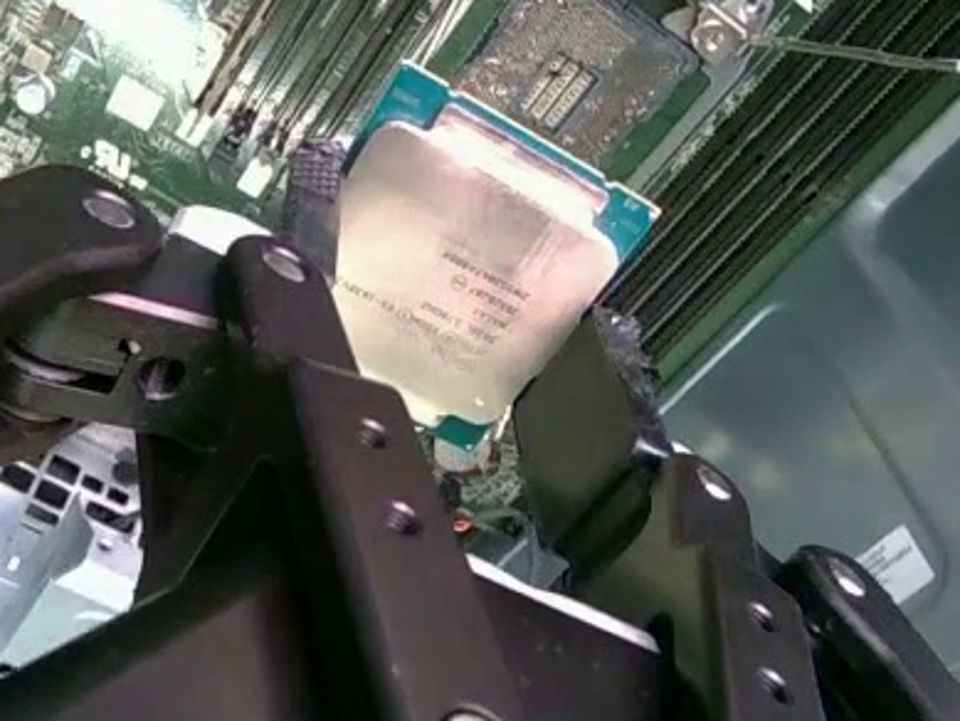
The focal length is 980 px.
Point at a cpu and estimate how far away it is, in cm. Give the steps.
Position in the image: (497, 258)
Edges: (341, 188), (565, 332)
Apparent size = √((565 − 341)² + (332 − 188)²) = 266 px
Real size ≈ 4.1 cm
Depth = focal length × real size ÷ apparent size = 980 × 4.1 ÷ 266 = 15.1 cm
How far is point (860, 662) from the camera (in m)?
0.102
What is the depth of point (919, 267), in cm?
25.1
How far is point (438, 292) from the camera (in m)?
0.146
